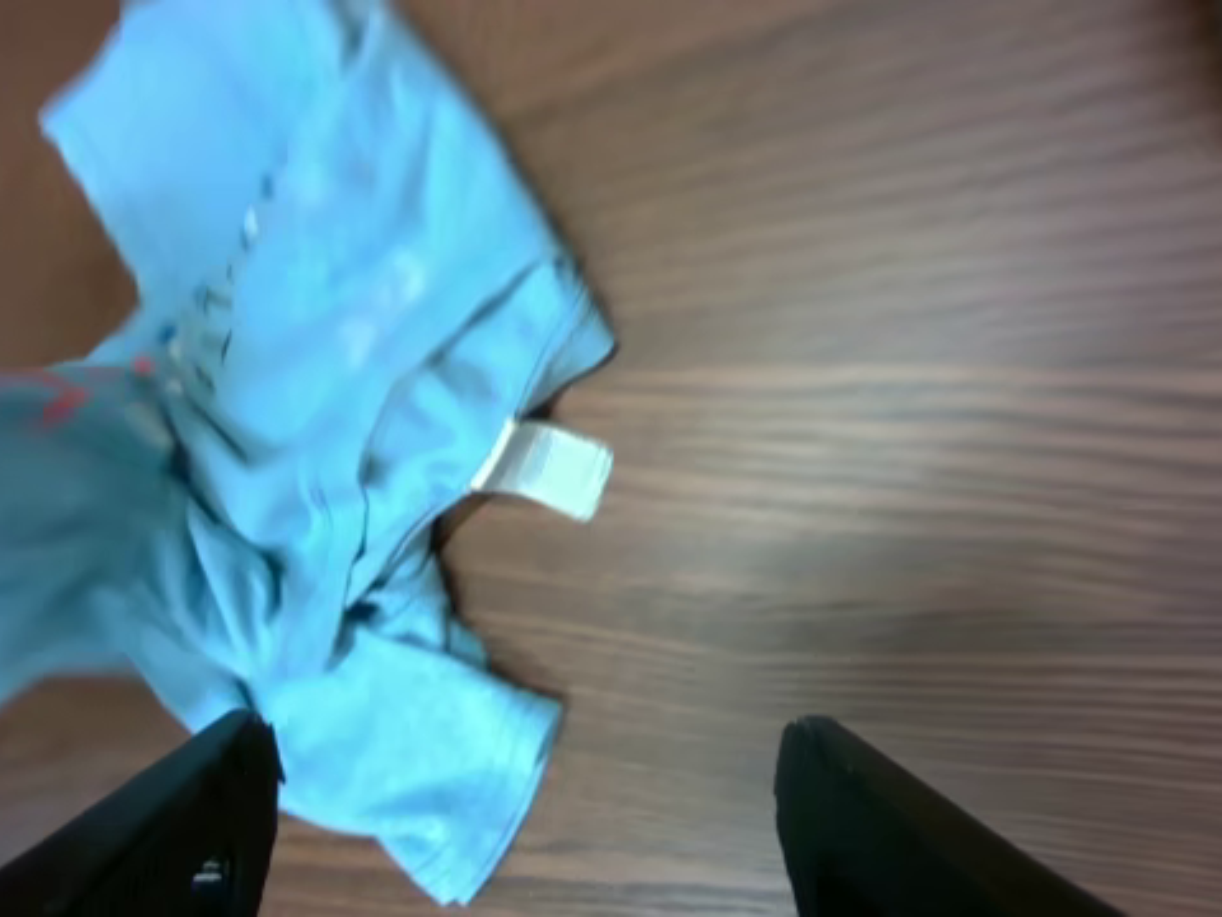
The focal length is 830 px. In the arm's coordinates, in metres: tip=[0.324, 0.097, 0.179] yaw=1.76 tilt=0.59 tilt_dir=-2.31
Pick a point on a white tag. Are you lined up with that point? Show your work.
White tag: at (546, 467)
Spot straight below the gripper: (743, 581)
Error right in the picture: about -0.068 m
Error up in the picture: about 0.037 m
Picture right, in the arm's axes = (cos(yaw), sin(yaw)) = (cos(1.76), sin(1.76)) = (-0.188, 0.982)
Picture up, in the arm's axes = (-sin(yaw), cos(yaw)) = (-0.982, -0.188)
Move = error right * picture right + error up * picture up = -0.068 * (-0.188, 0.982) + 0.037 * (-0.982, -0.188) = (-0.024, -0.074) m
Target = tip + move = (0.324, 0.097) + (-0.024, -0.074) = (0.300, 0.023) m
Length of the move = sqrt((-0.024)^2 + (-0.074)^2) = 0.078 m
Lined up (within 0.02 m)? 0.078 >= 0.02, so no
